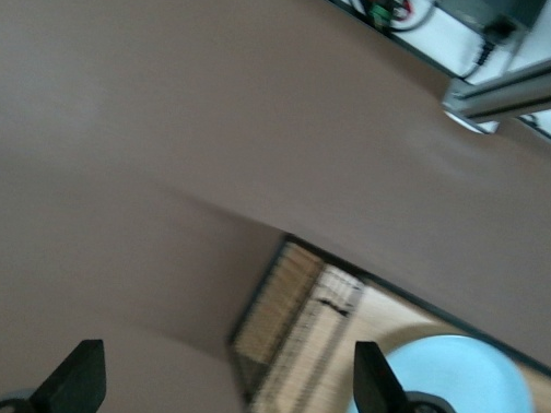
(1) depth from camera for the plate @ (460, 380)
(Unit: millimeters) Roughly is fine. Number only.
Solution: 411
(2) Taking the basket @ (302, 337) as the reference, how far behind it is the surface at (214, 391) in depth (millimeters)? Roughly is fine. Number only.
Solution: 146
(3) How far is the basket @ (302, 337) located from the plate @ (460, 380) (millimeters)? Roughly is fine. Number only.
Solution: 162
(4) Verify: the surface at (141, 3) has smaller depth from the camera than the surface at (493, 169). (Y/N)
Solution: Y
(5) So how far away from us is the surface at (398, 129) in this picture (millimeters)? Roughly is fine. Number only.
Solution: 559
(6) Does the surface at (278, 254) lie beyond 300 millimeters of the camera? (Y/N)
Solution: Y
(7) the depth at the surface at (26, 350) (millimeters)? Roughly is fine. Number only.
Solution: 488
